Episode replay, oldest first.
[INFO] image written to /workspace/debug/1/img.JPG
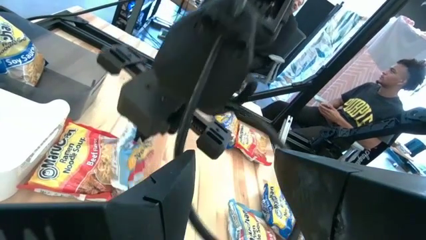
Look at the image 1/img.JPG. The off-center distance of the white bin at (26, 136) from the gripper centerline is 24.2 cm left.
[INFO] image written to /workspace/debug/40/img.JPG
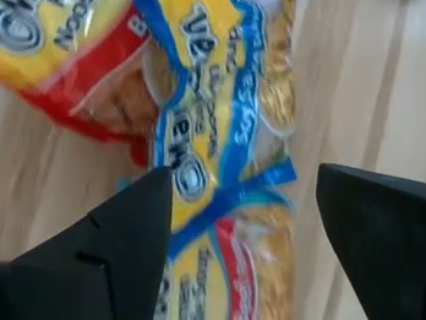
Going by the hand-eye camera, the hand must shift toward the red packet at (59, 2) up.
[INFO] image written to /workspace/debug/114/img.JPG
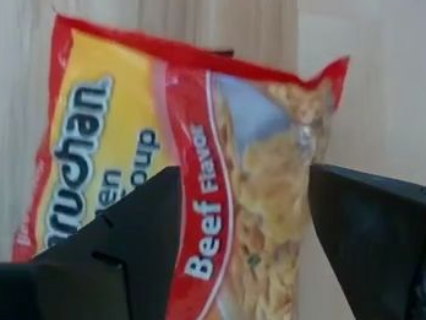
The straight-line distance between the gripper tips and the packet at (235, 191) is 3.1 cm.
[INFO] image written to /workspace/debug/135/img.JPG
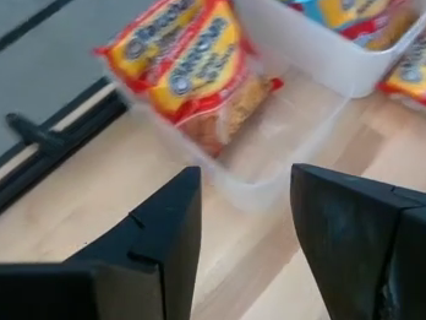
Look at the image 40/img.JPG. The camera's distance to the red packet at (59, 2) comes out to 17.3 cm.
